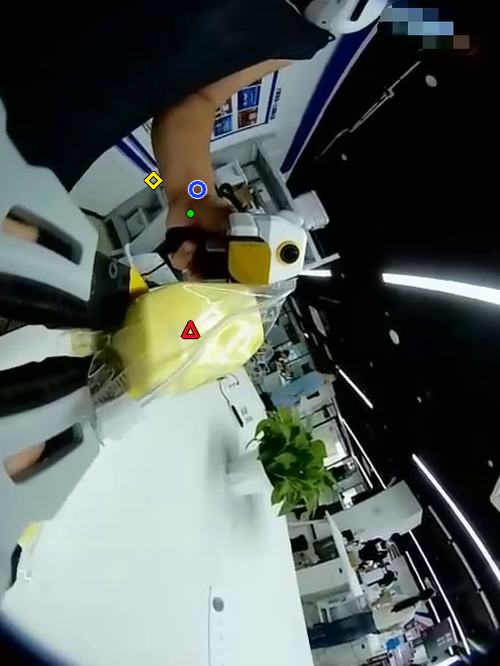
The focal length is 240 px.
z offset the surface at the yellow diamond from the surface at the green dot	1.755 m
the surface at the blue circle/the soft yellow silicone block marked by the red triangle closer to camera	the soft yellow silicone block marked by the red triangle
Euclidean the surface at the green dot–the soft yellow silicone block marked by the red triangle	0.217 m
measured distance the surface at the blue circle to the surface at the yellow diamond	2.459 m
